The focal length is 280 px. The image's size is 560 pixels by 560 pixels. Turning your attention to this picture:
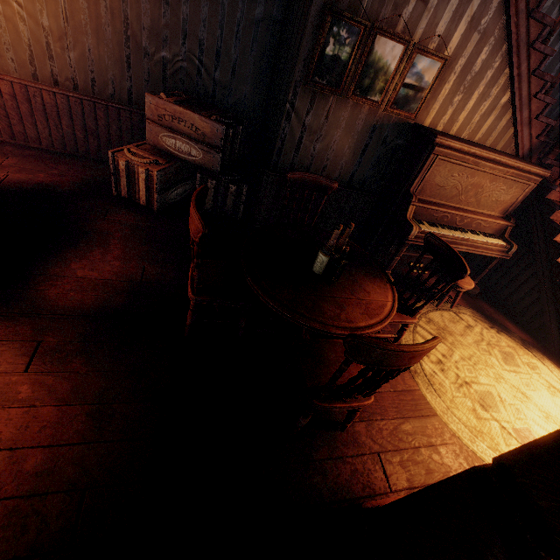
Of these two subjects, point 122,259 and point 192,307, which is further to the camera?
point 122,259

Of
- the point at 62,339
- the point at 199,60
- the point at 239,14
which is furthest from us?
the point at 199,60

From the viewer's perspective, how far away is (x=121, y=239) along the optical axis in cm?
320

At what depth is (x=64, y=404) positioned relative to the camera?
6.12ft

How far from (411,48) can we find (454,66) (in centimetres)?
61

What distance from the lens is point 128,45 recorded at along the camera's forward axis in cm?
359

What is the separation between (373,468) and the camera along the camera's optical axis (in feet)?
6.93

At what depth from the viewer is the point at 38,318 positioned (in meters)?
2.25

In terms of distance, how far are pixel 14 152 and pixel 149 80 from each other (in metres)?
2.12

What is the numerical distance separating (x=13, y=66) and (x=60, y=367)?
13.4 feet

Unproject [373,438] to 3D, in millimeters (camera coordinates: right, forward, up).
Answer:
(761, 2285, -1296)

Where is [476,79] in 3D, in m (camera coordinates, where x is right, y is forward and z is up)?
(2.37, 3.37, 2.42)

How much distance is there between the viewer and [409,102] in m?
3.40

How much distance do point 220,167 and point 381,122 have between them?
2.11 m

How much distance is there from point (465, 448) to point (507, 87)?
4196 mm

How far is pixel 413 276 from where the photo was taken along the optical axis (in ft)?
14.6

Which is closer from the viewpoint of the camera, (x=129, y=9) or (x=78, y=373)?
(x=78, y=373)

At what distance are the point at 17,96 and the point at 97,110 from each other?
3.04 ft

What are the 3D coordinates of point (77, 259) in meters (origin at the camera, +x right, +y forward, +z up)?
(-2.03, 2.80, 0.21)

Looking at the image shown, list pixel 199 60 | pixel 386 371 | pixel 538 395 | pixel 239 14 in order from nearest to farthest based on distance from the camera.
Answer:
pixel 386 371 < pixel 538 395 < pixel 239 14 < pixel 199 60

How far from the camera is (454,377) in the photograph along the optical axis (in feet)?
9.92

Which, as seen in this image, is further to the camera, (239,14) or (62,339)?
(239,14)

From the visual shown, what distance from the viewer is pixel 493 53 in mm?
3217
